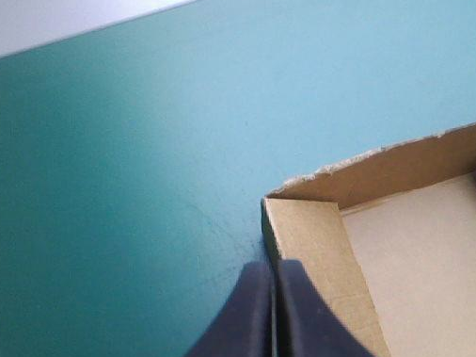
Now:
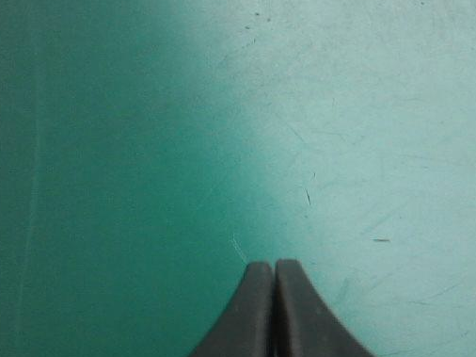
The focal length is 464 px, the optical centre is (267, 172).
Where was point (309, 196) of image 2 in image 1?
out of view
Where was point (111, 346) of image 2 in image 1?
out of view
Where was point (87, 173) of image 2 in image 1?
out of view
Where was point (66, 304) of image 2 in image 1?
out of view
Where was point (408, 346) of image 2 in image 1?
out of view
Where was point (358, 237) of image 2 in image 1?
out of view
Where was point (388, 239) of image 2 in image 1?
out of view
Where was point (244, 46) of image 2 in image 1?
out of view
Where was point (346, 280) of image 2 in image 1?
out of view
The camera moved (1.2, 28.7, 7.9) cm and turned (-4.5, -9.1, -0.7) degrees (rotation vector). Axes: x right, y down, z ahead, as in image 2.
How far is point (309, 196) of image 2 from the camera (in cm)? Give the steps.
Match in image 1: out of view, so can't triangulate
Estimated depth ≈ 29.2 cm
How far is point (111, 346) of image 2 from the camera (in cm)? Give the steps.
Match in image 1: out of view, so can't triangulate
Estimated depth ≈ 27.5 cm
